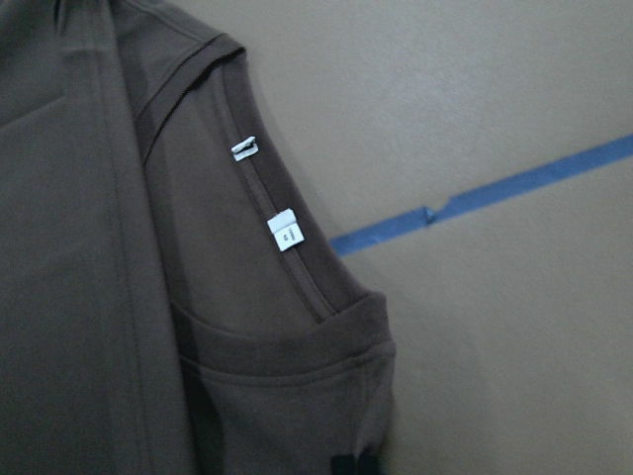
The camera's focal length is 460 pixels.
Input: Could you estimate how far point (271, 82) is from the camera? Report lengths in cm.
Output: 26.0 cm.
Input: Could you estimate how far point (192, 211) is from the camera? Report lengths in cm.
Output: 24.3 cm.
Input: Could you estimate how far point (483, 86) is from the camera? Report lengths in cm.
Output: 23.1 cm.
Input: Could you estimate how far point (417, 39) is from the camera? Report lengths in cm.
Output: 24.9 cm.
